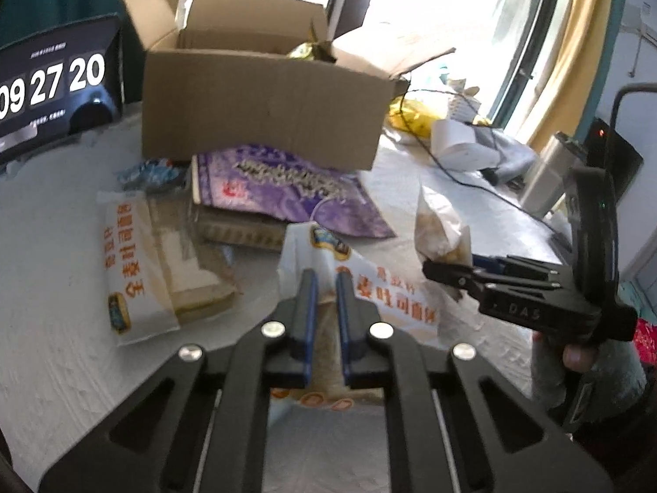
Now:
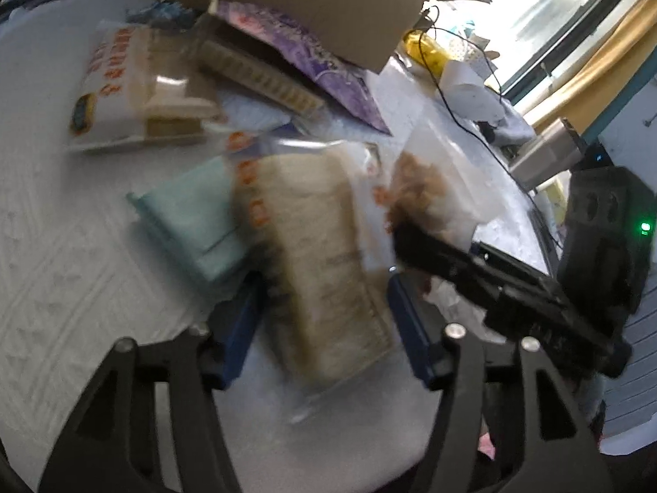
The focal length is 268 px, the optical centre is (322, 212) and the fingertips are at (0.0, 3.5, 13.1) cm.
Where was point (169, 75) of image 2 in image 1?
[179, 256]
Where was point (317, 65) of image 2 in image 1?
[308, 203]
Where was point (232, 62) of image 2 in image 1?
[230, 233]
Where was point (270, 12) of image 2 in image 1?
[251, 154]
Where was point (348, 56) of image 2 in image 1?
[337, 165]
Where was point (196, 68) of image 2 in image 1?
[200, 241]
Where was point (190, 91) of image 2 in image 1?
[203, 268]
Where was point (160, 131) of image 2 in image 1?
[190, 318]
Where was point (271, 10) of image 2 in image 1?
[251, 149]
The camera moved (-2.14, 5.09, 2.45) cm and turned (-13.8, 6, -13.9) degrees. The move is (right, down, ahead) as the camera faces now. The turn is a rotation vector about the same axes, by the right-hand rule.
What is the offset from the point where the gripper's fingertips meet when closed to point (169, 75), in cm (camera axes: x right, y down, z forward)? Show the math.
Match in image 1: (179, 256)
Lens distortion: too large to triangulate
Depth: about 12.7 cm
Right of the camera: about -9.2 cm
Down from the camera: about -8.3 cm
Offset = (right, down, depth) - fingertips = (-9.2, -8.3, 12.7) - (0.0, 3.5, 13.1) = (-9.2, -11.8, -0.4) cm
Between the fingers? no
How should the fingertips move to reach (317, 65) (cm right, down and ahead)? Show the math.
Match in image 1: (308, 203)
Lens distortion: too large to triangulate
Depth: about 18.7 cm
Right of the camera: about -0.4 cm
Down from the camera: about -11.5 cm
Offset = (right, down, depth) - fingertips = (-0.4, -11.5, 18.7) - (0.0, 3.5, 13.1) = (-0.4, -15.0, 5.6) cm
Between the fingers? no
